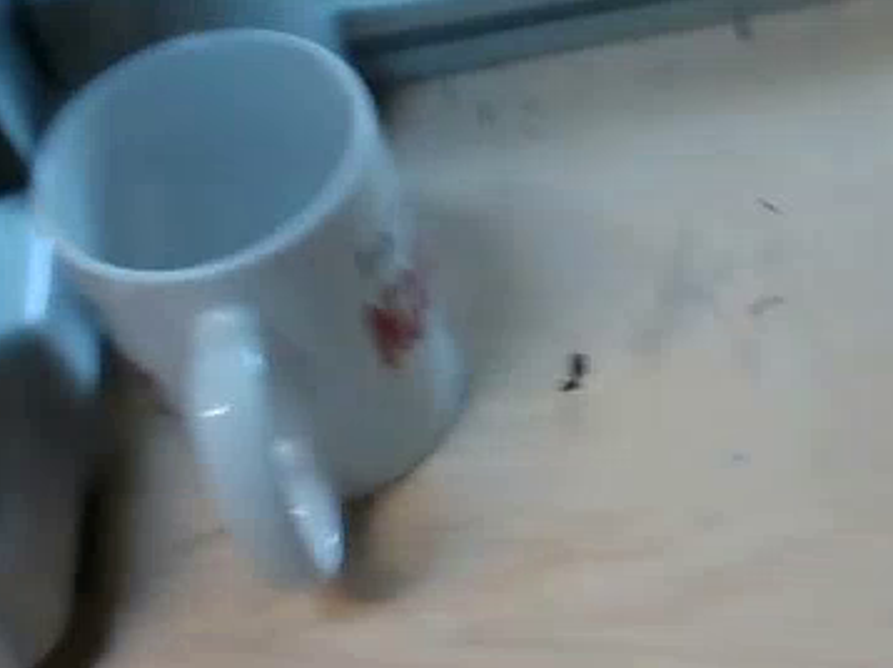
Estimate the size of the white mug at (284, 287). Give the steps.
Physical size ≈ 12.2 cm
Edge pixels: (139, 56), (400, 472)
Apparent size = √((400 − 139)² + (472 − 56)²) = 491 px
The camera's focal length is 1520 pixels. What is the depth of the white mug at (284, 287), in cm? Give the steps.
Depth = focal length × physical size ÷ apparent size = 1520 × 12.2 ÷ 491 = 37.8 cm
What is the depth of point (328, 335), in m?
0.351
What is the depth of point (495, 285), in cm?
43.8
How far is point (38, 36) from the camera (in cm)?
42.7
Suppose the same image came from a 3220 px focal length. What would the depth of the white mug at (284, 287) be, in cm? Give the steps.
Depth = focal length × physical size ÷ apparent size = 3220 × 12.2 ÷ 491 = 80.0 cm
